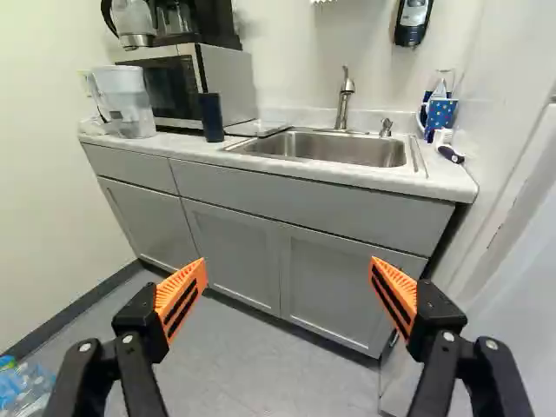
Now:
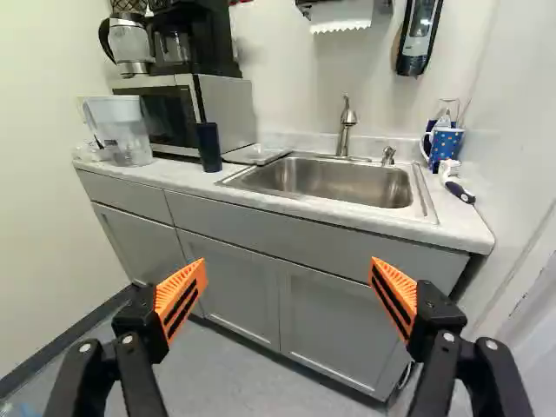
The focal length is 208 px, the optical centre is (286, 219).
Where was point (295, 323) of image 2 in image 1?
[295, 284]
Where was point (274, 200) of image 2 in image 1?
[275, 162]
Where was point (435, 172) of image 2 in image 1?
[430, 142]
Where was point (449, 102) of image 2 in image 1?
[445, 72]
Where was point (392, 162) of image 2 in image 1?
[389, 134]
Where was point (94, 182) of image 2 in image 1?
[98, 155]
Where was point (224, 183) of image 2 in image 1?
[227, 150]
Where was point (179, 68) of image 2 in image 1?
[181, 38]
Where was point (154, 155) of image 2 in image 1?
[157, 128]
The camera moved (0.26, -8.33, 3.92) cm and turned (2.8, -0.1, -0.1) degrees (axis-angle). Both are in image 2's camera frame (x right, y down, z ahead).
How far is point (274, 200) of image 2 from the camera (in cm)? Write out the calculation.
Match in image 1: (275, 162)
Lens distortion: small
Corrected for the turn = (275, 162) rotated by (-2.8, 0.1, 0.1) degrees = (276, 173)
Shift in y = 173 - 200 = -27 px
Pixels from centre = 173 - 219 = -46 px
Depth = (focal length · move down - pixels from centre · move ahead) / shift = (208 · (-8.33) - (-46) · 3.92) / (-27) = (-1732.64 - (-180.32)) / (-27) = -1552.32 / (-27) = 57.5 cm
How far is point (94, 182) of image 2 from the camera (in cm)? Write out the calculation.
Match in image 1: (98, 155)
Lens distortion: small
Corrected for the turn = (98, 155) rotated by (-2.8, 0.1, 0.1) degrees = (101, 166)
Shift in y = 166 - 182 = -16 px
Pixels from centre = 166 - 219 = -53 px
Depth = (focal length · move down - pixels from centre · move ahead) / shift = (208 · (-8.33) - (-53) · 3.92) / (-16) = (-1732.64 - (-207.76)) / (-16) = -1524.88 / (-16) = 95.3 cm
